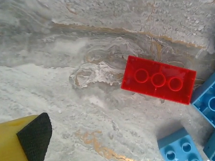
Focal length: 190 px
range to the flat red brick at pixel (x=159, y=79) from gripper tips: 9cm
